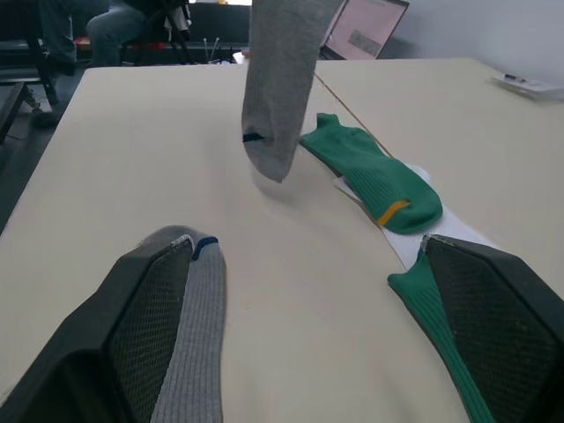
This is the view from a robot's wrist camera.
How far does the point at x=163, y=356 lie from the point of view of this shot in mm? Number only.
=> 77
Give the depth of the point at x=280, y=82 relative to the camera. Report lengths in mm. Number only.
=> 259
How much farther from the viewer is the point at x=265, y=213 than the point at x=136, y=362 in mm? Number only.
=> 272
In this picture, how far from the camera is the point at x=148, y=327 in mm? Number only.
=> 70
